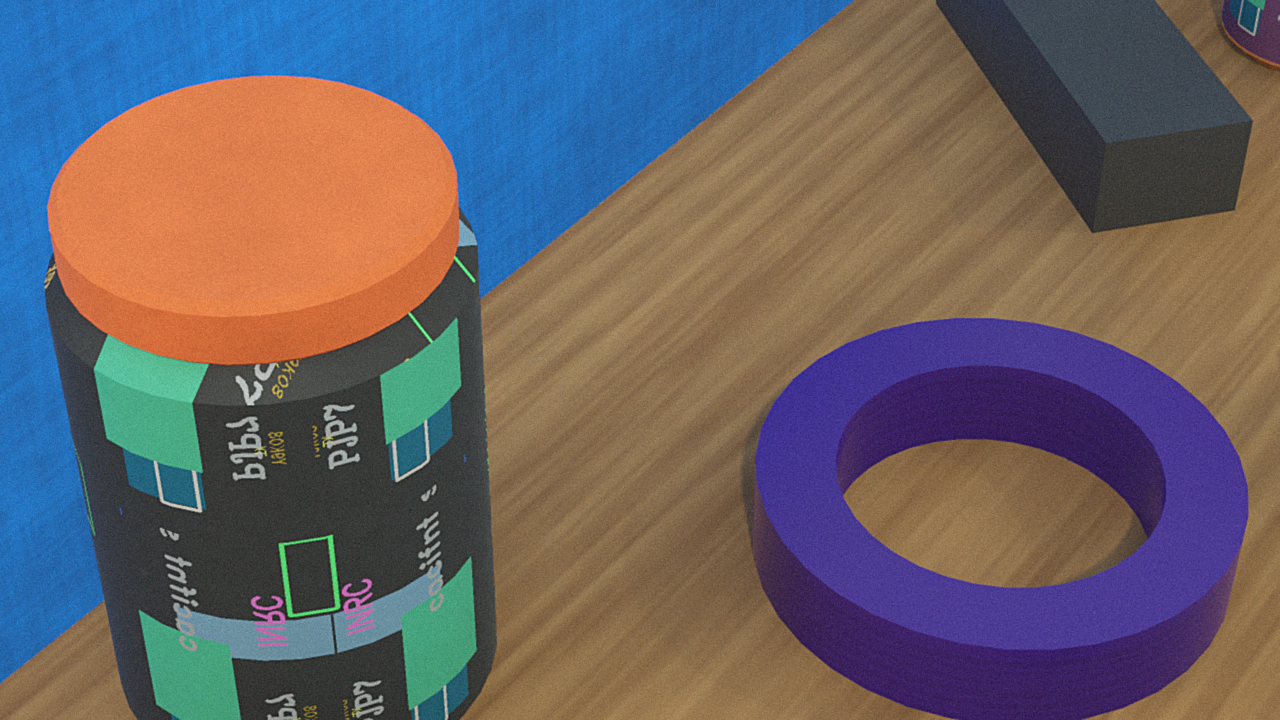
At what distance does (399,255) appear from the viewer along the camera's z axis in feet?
1.428

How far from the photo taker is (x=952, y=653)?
51.1 centimetres

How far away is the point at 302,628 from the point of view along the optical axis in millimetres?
471

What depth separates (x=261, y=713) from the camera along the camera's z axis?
48.6cm

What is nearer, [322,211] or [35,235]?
[322,211]

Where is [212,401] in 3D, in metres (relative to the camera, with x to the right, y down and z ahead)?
(-0.078, 0.008, 0.433)

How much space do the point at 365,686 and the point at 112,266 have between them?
0.108m

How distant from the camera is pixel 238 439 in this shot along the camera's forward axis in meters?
0.438

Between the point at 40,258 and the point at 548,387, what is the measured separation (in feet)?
0.742

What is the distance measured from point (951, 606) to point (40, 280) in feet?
1.196

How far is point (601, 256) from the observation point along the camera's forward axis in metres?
0.652

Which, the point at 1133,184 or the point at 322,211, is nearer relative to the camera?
the point at 322,211

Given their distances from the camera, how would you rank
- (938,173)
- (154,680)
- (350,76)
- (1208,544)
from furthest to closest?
(350,76) → (938,173) → (1208,544) → (154,680)

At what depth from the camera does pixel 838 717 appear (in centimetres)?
52.4

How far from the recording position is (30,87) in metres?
0.723

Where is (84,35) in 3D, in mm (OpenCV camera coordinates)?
(-171, -100, 734)

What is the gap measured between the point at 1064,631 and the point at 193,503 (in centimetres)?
18.8
